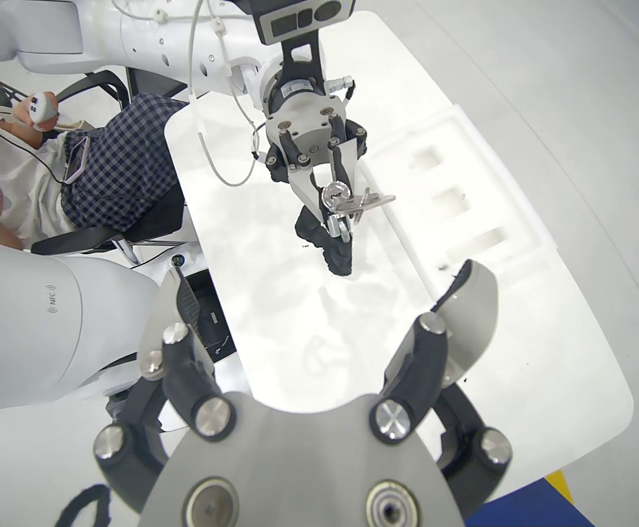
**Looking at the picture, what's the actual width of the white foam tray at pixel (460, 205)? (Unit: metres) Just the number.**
0.223

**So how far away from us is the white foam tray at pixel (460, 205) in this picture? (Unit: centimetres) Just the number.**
40.8

